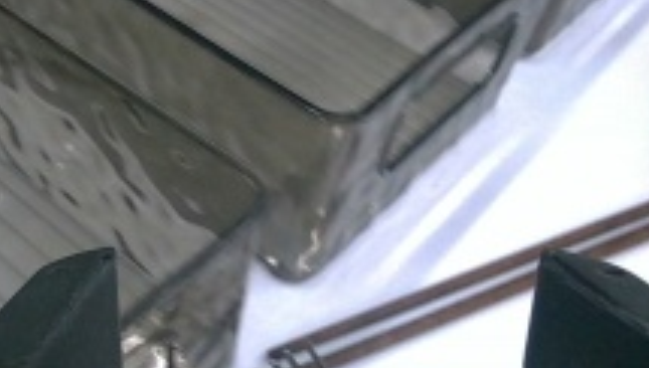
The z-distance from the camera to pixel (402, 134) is 0.24 meters.
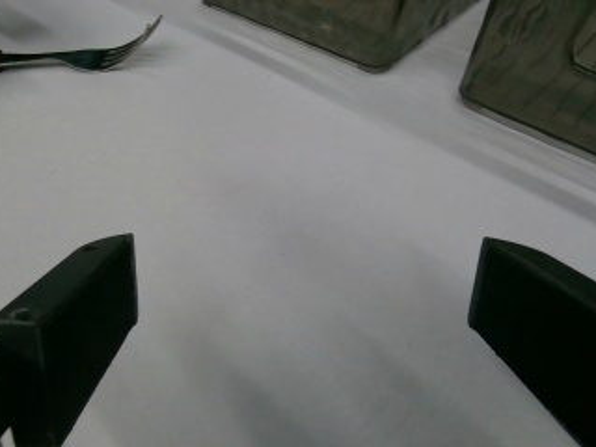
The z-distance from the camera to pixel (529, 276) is 0.08 meters.
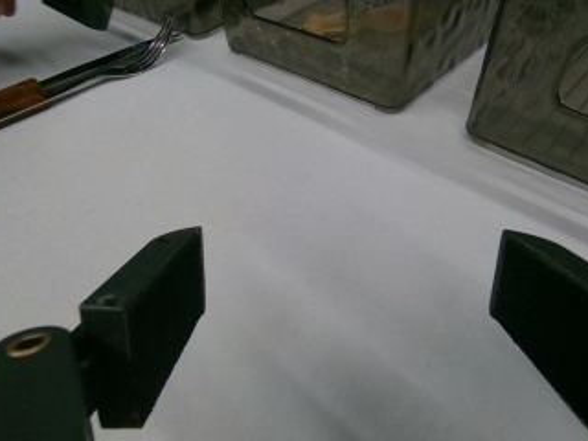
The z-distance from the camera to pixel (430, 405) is 0.12 meters.
